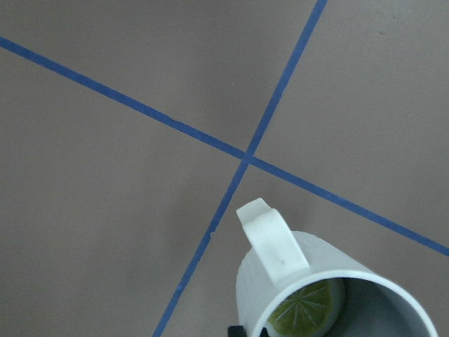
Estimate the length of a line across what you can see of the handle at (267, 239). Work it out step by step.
Physical size ≈ 2.1 cm
Edge pixels: (253, 248), (289, 228)
Size in the image = √((289 − 253)² + (248 − 228)²) = 41 px
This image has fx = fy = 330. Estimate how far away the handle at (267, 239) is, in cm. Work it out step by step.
Distance = focal length × physical size / size in the image = 330 × 2.1 / 41 = 16.9 cm
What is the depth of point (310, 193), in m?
0.389
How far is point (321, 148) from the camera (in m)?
0.378
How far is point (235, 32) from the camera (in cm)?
34.9
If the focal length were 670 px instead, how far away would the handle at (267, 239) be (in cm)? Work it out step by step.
Distance = focal length × physical size / size in the image = 670 × 2.1 / 41 = 34.3 cm
